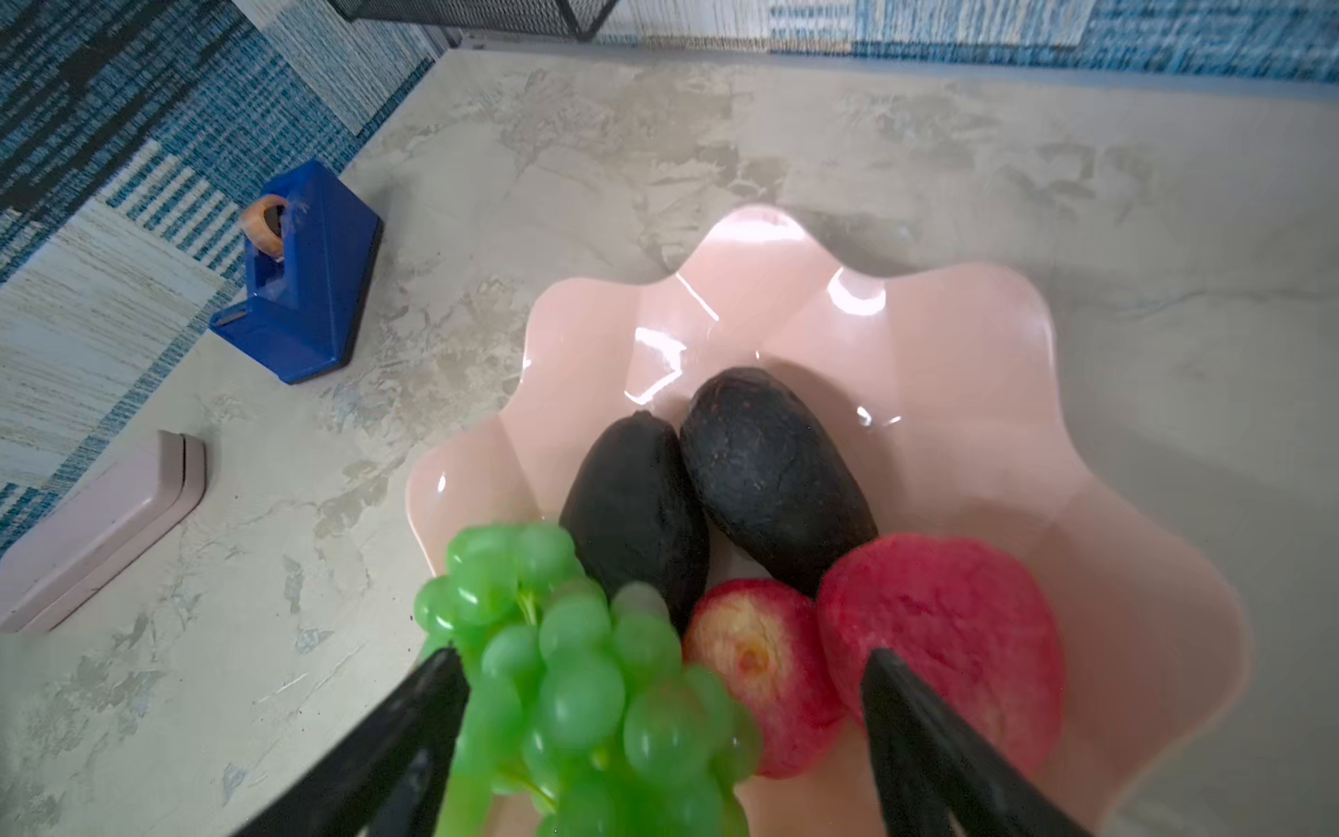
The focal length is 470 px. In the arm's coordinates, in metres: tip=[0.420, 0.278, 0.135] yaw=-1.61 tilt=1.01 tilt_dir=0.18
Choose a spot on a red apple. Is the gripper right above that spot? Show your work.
Red apple: pixel (750, 637)
Spot straight below the gripper: (704, 683)
Offset right in the picture ≈ 0.010 m
Offset up in the picture ≈ 0.011 m
Picture right, in the arm's axes = (cos(yaw), sin(yaw)) = (cos(-1.61), sin(-1.61)) = (-0.039, -0.999)
Picture up, in the arm's axes = (-sin(yaw), cos(yaw)) = (0.999, -0.039)
Move = offset right * picture right + offset up * picture up = 0.010 * (-0.039, -0.999) + 0.011 * (0.999, -0.039) = (0.011, -0.010) m
New position = tip + move = (0.420, 0.278) + (0.011, -0.010) = (0.431, 0.268) m
Length of the move = sqrt(0.011^2 + (-0.010)^2) = 0.015 m
Lined up (within 0.02 m)? 0.015 < 0.02, so yes
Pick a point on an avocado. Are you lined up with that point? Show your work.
Avocado: pixel (774, 480)
Spot straight below the gripper: (704, 683)
Offset right in the picture ≈ 0.023 m
Offset up in the picture ≈ 0.058 m
Picture right, in the arm's axes = (cos(yaw), sin(yaw)) = (cos(-1.61), sin(-1.61)) = (-0.039, -0.999)
Picture up, in the arm's axes = (-sin(yaw), cos(yaw)) = (0.999, -0.039)
Move = offset right * picture right + offset up * picture up = 0.023 * (-0.039, -0.999) + 0.058 * (0.999, -0.039) = (0.057, -0.025) m
New position = tip + move = (0.420, 0.278) + (0.057, -0.025) = (0.477, 0.253) m
Length of the move = sqrt(0.057^2 + (-0.025)^2) = 0.062 m
Lined up (within 0.02 m)? 0.062 >= 0.02, so no
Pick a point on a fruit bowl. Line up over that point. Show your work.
Fruit bowl: pixel (918, 361)
Spot straight below the gripper: (704, 683)
Offset right in the picture ≈ 0.080 m
Offset up in the picture ≈ 0.098 m
Picture right, in the arm's axes = (cos(yaw), sin(yaw)) = (cos(-1.61), sin(-1.61)) = (-0.039, -0.999)
Picture up, in the arm's axes = (-sin(yaw), cos(yaw)) = (0.999, -0.039)
Move = offset right * picture right + offset up * picture up = 0.080 * (-0.039, -0.999) + 0.098 * (0.999, -0.039) = (0.095, -0.084) m
New position = tip + move = (0.420, 0.278) + (0.095, -0.084) = (0.515, 0.194) m
Length of the move = sqrt(0.095^2 + (-0.084)^2) = 0.127 m
Lined up before moving (within 0.02 m)? 0.127 >= 0.02, so no
